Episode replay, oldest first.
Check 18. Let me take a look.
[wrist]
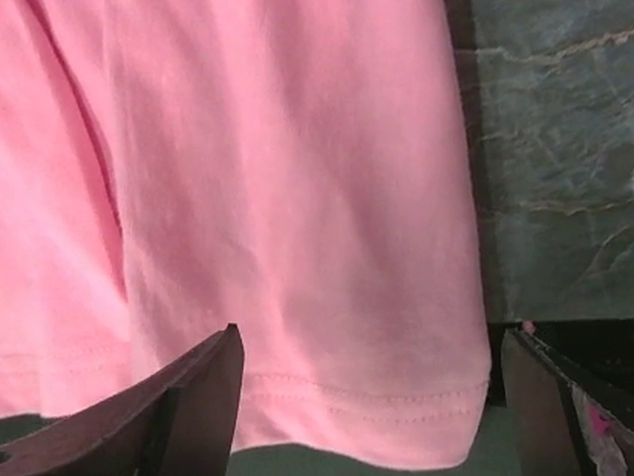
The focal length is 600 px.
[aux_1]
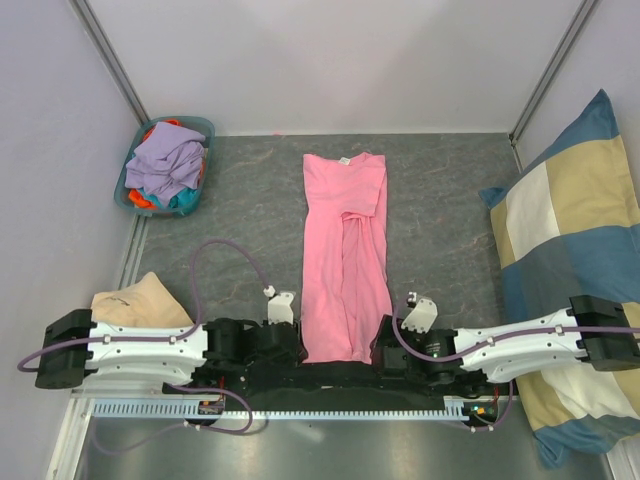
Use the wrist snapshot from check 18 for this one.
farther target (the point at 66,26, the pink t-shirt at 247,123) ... the point at 66,26
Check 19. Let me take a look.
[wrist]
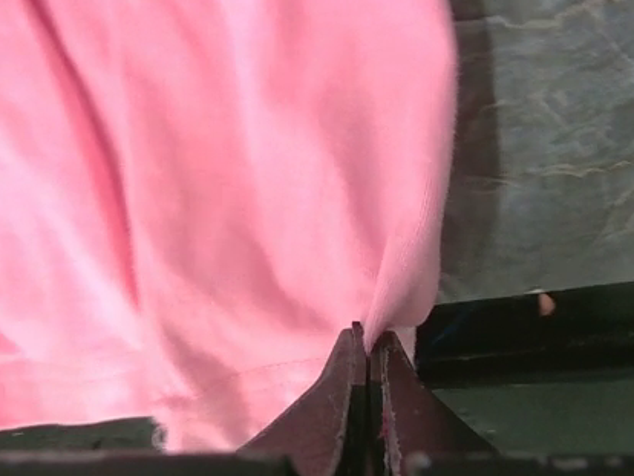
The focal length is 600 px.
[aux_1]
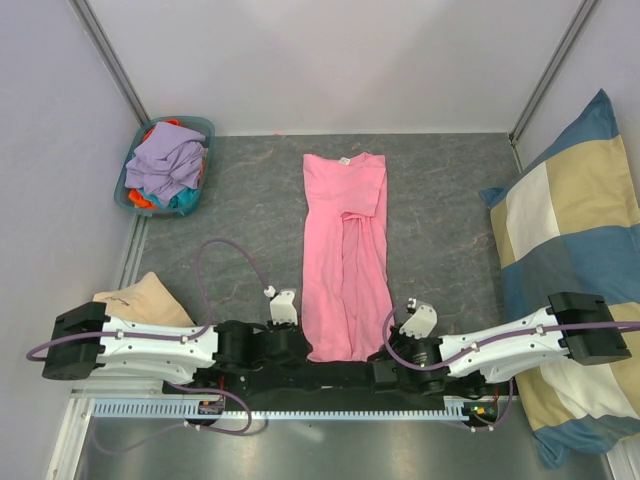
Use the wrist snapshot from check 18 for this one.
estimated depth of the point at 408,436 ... 15 cm
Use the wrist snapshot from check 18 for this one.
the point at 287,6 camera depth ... 14 cm
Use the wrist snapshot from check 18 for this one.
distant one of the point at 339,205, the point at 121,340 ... the point at 121,340
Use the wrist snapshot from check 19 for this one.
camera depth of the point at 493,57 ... 14 cm
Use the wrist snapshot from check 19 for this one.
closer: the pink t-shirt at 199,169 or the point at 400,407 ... the point at 400,407
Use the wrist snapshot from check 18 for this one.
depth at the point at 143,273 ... 17 cm
